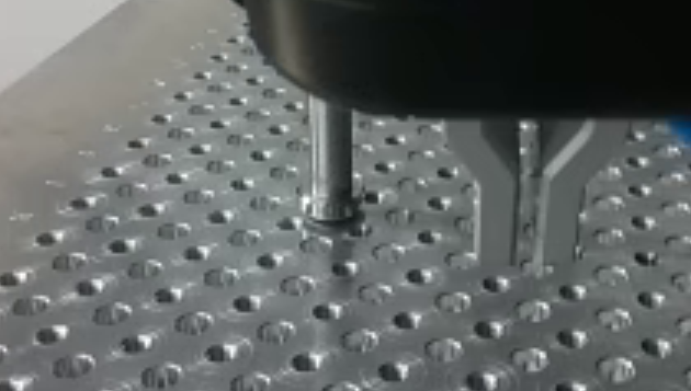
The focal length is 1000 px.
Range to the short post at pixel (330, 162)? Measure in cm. It's roughly 27.8 cm from the lens.
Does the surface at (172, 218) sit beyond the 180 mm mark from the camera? yes
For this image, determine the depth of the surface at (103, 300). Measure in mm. Close to 254 mm.
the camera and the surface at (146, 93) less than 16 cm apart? no
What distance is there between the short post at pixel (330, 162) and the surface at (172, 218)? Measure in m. Roughly 0.048 m.
